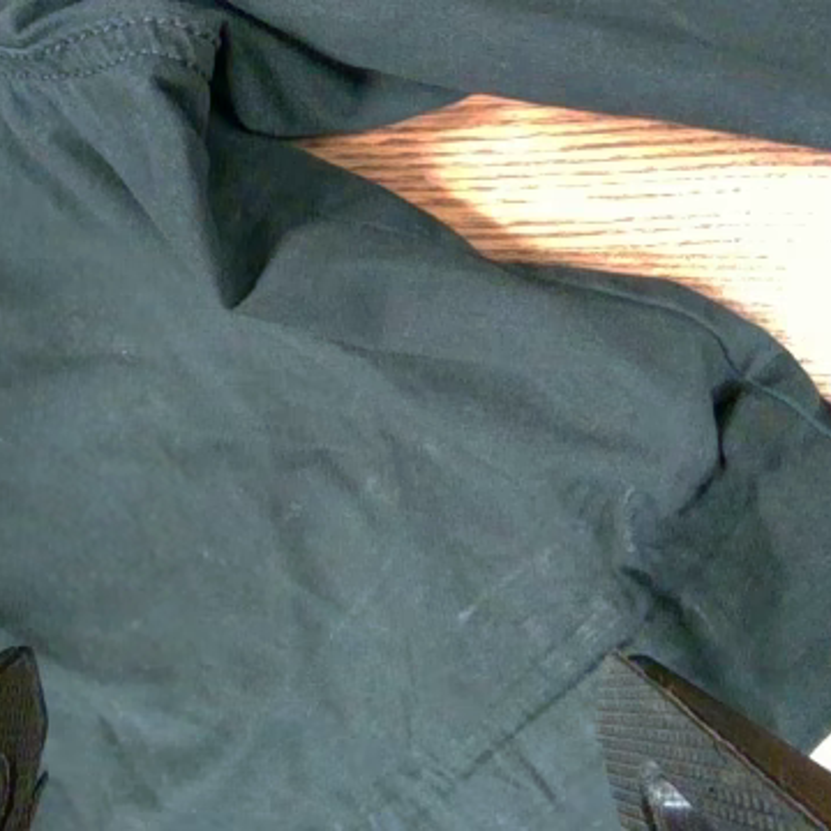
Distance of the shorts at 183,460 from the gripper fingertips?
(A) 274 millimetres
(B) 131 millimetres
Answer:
B
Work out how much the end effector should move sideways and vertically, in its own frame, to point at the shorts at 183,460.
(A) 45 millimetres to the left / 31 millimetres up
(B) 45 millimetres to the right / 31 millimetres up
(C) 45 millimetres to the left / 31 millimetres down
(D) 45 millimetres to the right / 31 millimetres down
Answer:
C
